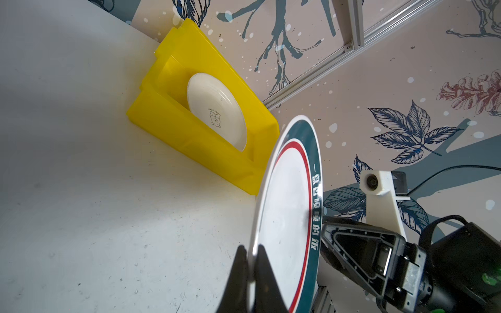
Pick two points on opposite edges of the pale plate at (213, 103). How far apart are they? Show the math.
Actual size: about 18.8 cm
Opposite edges: (188, 83), (246, 129)
Size in pixels = sqrt((246 - 188)^2 + (129 - 83)^2) = 74 px
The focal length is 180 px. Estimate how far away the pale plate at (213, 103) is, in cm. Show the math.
Depth = focal length * actual size / size in pixels = 180 * 18.8 / 74 = 45.7 cm
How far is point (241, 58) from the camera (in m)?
0.57
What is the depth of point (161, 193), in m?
0.29
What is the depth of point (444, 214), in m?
0.48
